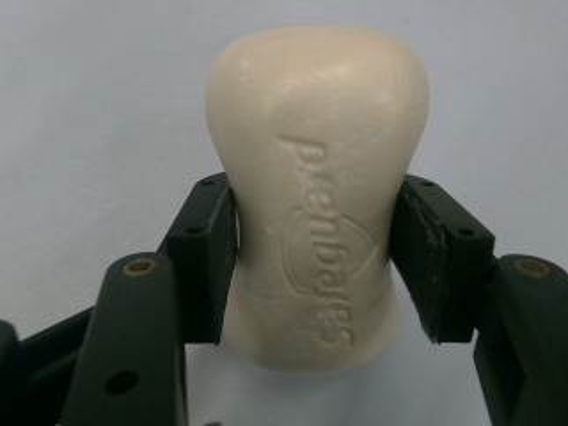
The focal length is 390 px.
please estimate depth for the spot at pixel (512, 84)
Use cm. 15 cm
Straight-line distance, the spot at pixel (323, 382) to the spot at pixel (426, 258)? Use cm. 7 cm
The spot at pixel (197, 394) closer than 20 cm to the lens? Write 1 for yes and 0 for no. 1
